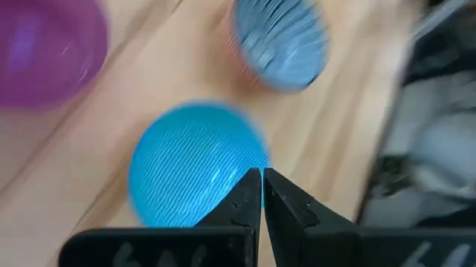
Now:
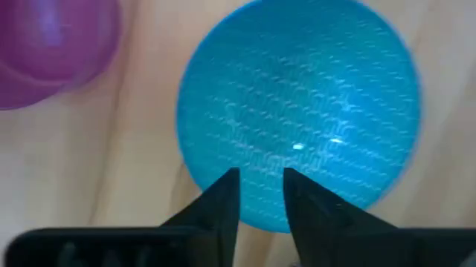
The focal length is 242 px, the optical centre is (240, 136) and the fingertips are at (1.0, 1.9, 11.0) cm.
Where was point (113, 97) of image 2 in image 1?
[52, 129]
